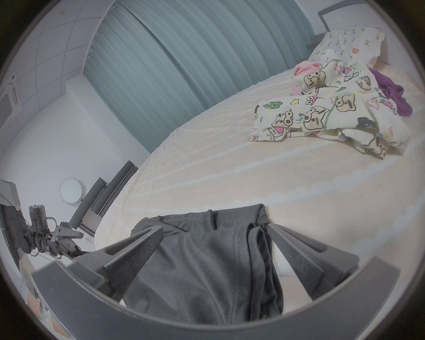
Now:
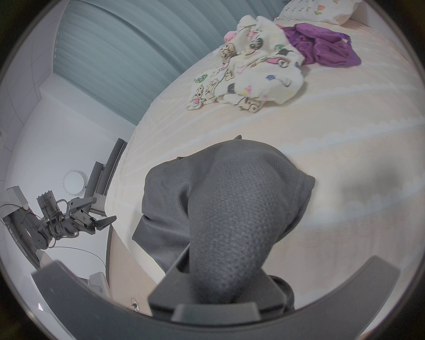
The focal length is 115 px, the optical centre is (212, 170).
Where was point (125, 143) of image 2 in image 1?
[135, 167]
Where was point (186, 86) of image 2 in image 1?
[227, 116]
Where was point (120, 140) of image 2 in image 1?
[130, 163]
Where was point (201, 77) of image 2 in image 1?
[271, 104]
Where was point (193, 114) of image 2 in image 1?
[270, 147]
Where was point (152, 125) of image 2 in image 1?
[178, 153]
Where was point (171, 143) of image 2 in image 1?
[237, 187]
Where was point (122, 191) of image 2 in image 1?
[122, 231]
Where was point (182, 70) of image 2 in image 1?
[207, 106]
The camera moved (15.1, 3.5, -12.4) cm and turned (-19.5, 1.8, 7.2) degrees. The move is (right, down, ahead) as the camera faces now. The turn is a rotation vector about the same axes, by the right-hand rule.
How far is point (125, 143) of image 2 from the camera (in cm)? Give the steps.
Match in image 1: (135, 167)
Lens distortion: too large to triangulate
Depth: about 207.9 cm
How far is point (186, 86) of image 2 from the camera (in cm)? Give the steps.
Match in image 1: (227, 116)
Lens distortion: too large to triangulate
Depth: about 52.0 cm
